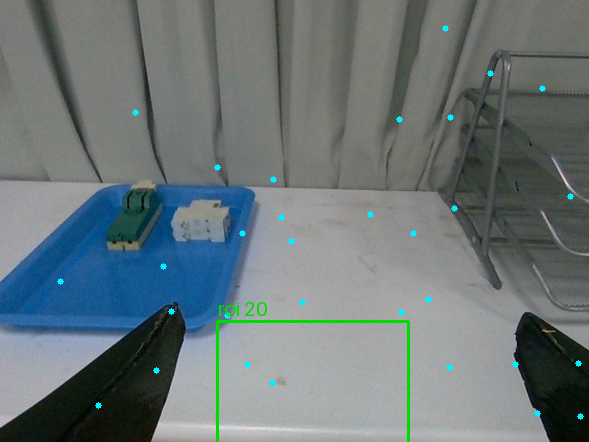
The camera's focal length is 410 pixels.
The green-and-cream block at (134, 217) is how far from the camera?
Approximately 61.5cm
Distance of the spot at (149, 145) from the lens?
Approximately 72.4cm
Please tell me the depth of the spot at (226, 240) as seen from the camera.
Approximately 61.2cm
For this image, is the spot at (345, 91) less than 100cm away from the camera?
Yes
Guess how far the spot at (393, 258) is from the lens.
Approximately 57.8cm
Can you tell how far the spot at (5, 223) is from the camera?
Approximately 65.7cm
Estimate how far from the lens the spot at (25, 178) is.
Approximately 78.9cm
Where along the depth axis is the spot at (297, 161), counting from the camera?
Approximately 72.4cm
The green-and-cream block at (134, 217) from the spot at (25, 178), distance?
Approximately 33.4cm
